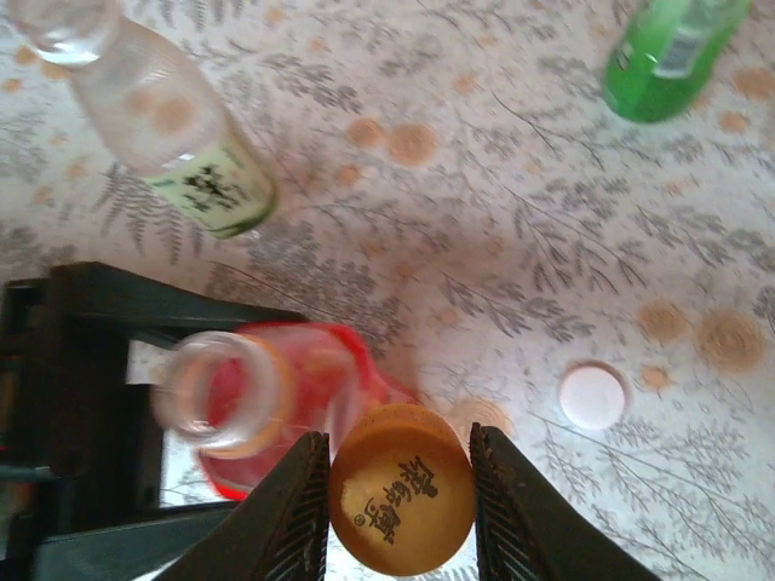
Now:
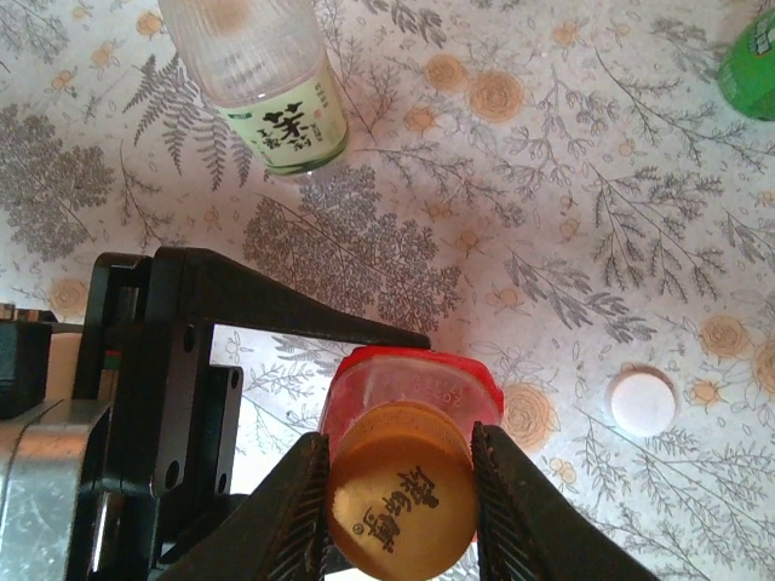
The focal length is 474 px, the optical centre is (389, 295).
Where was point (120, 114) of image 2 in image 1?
[90, 214]
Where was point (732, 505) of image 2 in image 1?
[707, 489]
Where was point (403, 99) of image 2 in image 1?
[331, 161]
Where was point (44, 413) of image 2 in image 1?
out of view
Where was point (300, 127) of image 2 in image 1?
[223, 188]
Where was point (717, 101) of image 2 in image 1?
[607, 114]
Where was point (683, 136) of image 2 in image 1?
[583, 148]
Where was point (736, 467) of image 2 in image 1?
[703, 449]
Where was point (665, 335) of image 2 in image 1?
[604, 329]
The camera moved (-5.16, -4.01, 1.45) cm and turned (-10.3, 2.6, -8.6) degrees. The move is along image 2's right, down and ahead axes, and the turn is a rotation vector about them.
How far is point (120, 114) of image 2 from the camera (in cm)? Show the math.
Same point in image 1: (90, 214)
Lens distortion: small
Without the rotation = (90, 214) rotated by (10.3, -2.6, 8.6) degrees = (64, 68)
Disparity in x = 64 - 120 = -56 px
Pixels from centre = 64 - 389 = -325 px
Depth = (focal length * move right - pixels from centre * move ahead) / disparity = (474 * (-5.16) - (-325) * 1.45) / (-56) = (-2445.84 - (-471.25)) / (-56) = -1974.59 / (-56) = 35.3 cm
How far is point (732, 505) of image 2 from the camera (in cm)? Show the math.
Same point in image 1: (707, 489)
Lens distortion: small
Without the rotation = (707, 489) rotated by (10.3, -2.6, 8.6) degrees = (635, 431)
Disparity in x = 635 - 732 = -97 px
Pixels from centre = 635 - 389 = 246 px
Depth = (focal length * move right - pixels from centre * move ahead) / disparity = (474 * (-5.16) - 246 * 1.45) / (-97) = (-2445.84 - 356.7) / (-97) = -2802.54 / (-97) = 28.9 cm
